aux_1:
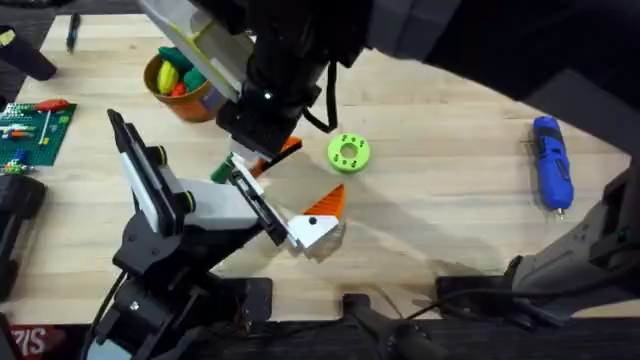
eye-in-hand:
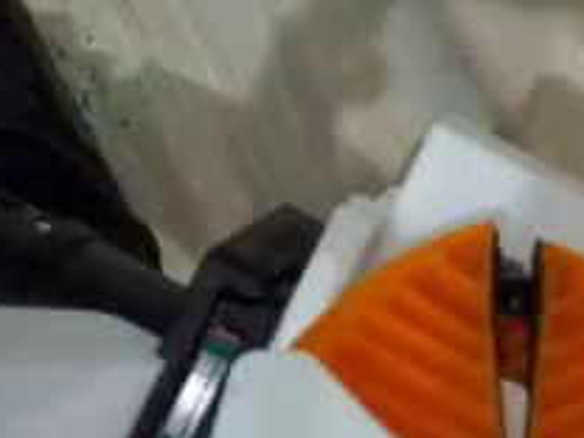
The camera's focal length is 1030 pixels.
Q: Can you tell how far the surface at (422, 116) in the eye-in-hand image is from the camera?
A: Around 37.1 cm.
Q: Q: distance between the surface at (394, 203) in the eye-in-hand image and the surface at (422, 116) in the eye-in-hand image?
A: Straight line: 16.4 cm.
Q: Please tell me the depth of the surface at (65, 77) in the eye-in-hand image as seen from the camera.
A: 41.4 cm.
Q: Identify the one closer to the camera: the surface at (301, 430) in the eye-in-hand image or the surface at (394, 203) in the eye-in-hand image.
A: The surface at (301, 430) in the eye-in-hand image, it seems.
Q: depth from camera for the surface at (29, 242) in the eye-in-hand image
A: The depth is 22.7 cm.
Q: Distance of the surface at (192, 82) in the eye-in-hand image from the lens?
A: Looks like 39.8 cm.
